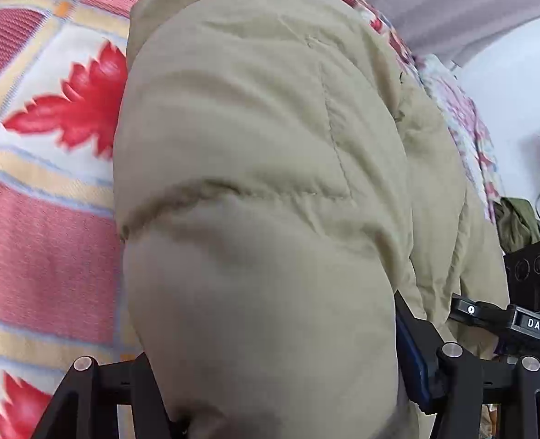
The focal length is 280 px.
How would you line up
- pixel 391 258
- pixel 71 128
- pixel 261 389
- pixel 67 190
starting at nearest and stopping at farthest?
pixel 261 389 → pixel 391 258 → pixel 67 190 → pixel 71 128

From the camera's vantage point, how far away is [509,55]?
898 mm

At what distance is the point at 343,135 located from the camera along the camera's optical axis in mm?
68

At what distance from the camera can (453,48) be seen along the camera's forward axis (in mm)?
846

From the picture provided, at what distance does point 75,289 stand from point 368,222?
17.0 cm

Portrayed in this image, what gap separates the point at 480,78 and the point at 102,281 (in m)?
1.660

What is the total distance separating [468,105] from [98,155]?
1.202 m

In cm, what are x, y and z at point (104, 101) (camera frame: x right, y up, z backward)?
(-15.6, 10.7, -21.5)

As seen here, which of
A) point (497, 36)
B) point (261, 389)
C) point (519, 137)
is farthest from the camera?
point (519, 137)

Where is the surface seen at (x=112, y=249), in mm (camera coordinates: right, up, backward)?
(-107, -19, -169)

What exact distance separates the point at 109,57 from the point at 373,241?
0.962ft

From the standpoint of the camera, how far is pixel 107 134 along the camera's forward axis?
20.3cm

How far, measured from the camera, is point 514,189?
2.896 ft

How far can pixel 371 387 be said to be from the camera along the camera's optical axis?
55 mm

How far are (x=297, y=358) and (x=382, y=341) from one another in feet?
0.087

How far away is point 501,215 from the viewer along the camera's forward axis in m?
0.653

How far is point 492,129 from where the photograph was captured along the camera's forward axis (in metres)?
0.978

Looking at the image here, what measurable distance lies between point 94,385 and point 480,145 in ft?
3.708

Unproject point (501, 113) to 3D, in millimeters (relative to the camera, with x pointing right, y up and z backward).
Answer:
(1090, 523, -955)

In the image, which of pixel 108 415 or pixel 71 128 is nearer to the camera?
pixel 108 415

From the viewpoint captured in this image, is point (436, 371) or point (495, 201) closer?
point (436, 371)

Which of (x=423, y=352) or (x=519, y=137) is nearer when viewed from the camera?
(x=423, y=352)

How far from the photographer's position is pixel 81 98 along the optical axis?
0.662ft
